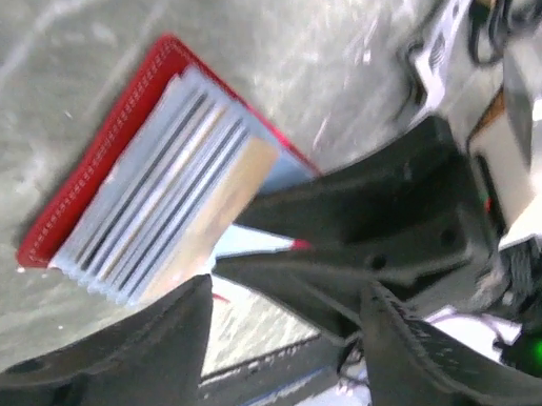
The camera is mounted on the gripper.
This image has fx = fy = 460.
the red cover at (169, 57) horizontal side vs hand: left
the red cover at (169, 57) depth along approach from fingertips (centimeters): 7.4
